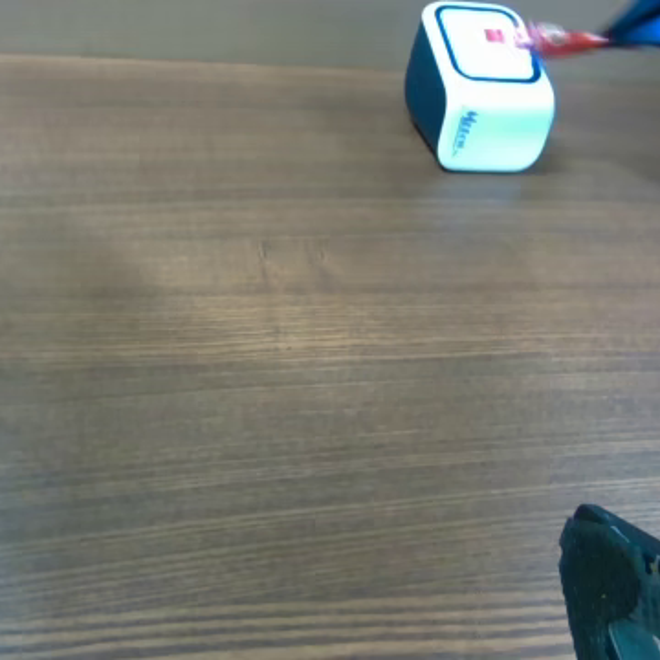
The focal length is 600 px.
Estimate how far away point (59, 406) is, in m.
0.272
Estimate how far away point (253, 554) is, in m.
0.232
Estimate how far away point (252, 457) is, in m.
0.263
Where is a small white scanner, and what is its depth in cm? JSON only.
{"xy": [479, 92], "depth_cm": 43.0}
